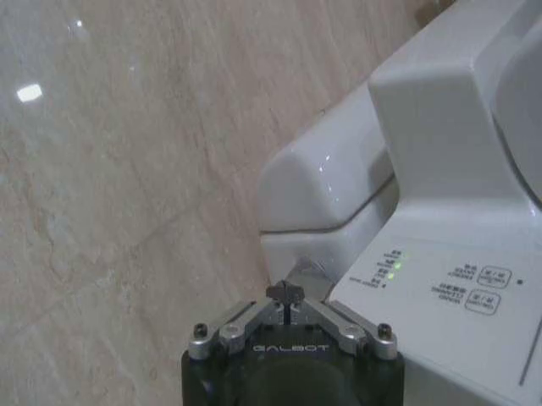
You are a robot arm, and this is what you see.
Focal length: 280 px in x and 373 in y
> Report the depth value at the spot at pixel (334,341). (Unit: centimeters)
12.5 cm
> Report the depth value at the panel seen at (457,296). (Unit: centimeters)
13.8 cm
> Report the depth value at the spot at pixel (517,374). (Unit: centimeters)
10.2 cm
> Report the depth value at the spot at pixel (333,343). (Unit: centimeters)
12.3 cm
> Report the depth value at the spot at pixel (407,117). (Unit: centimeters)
22.6 cm
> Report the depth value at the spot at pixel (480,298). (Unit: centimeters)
13.2 cm
